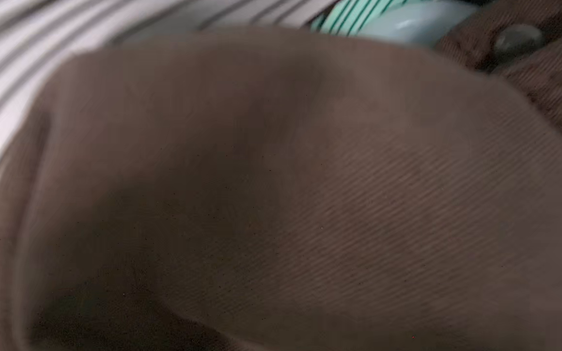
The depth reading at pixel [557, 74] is 14.2 cm.
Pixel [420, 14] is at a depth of 20.4 cm.
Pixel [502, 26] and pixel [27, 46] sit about 18.7 cm from each other.
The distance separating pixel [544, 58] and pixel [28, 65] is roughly 18.8 cm.
